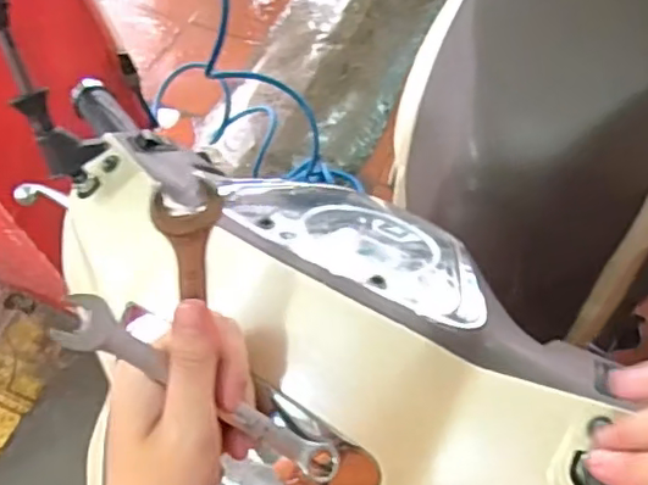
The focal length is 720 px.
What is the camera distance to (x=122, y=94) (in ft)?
4.413

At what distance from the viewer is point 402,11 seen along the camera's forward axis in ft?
6.756

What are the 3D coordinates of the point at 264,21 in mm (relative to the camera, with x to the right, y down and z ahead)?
(-177, -664, 2183)

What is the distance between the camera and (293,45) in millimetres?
2073

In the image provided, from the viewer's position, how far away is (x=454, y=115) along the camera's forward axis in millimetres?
912

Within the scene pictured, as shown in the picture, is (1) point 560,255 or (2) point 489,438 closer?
(2) point 489,438

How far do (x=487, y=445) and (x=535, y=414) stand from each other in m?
0.030

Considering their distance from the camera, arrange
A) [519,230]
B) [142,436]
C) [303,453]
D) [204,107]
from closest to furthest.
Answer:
[142,436] < [303,453] < [519,230] < [204,107]

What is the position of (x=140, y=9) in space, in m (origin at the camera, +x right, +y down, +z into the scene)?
(-0.598, -0.767, 2.417)

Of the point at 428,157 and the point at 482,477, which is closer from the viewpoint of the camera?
the point at 482,477

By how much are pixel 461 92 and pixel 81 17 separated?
2.263ft

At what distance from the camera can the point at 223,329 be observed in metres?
0.341

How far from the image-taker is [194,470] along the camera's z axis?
0.327 m

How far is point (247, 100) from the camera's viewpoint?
198.1 cm

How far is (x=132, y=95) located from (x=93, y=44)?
0.131 m

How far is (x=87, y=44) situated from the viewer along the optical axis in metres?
1.260

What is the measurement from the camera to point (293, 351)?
0.381 metres

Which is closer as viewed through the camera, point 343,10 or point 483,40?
point 483,40

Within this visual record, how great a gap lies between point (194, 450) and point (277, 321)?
82mm

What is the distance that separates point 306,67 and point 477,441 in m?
1.715

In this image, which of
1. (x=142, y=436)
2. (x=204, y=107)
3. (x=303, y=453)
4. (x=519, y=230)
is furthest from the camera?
(x=204, y=107)

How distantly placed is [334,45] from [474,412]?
1.748 meters

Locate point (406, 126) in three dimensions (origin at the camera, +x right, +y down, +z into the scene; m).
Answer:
(0.121, -0.169, 1.042)
